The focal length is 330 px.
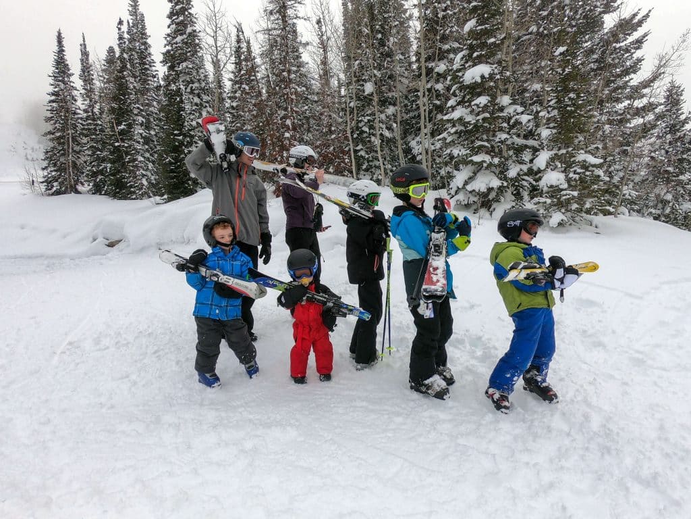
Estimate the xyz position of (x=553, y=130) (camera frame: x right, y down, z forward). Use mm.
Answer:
(7905, -4882, 12461)

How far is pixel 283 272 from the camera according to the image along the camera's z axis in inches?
295

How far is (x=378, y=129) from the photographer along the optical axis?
20062 mm

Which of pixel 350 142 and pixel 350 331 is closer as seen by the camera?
pixel 350 331

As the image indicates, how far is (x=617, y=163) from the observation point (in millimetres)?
19656

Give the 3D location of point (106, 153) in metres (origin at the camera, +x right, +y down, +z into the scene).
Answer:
(-19.80, -8.74, 27.16)

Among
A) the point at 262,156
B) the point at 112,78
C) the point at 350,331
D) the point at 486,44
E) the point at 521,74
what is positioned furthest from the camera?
the point at 112,78

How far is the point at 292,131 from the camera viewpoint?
61.7 ft

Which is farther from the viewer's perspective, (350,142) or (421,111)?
(350,142)

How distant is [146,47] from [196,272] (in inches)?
1331

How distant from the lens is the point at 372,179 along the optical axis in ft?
77.2

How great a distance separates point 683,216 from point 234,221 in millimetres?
32245

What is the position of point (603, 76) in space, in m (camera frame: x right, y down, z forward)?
(12.63, -8.97, 16.06)

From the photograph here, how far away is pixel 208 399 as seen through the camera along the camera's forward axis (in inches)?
131

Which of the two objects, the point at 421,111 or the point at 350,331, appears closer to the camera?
the point at 350,331

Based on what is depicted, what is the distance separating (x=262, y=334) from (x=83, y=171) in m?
35.7

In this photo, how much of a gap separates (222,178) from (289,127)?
16409 millimetres

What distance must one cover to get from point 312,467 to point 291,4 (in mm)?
23609

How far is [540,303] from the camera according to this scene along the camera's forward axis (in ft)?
9.86

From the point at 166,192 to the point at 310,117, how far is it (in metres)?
12.0

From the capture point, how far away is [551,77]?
1409 centimetres

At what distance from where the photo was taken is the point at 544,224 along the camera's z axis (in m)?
13.2

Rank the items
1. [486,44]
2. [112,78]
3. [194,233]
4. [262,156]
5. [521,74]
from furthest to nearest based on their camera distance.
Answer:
[112,78], [262,156], [521,74], [486,44], [194,233]
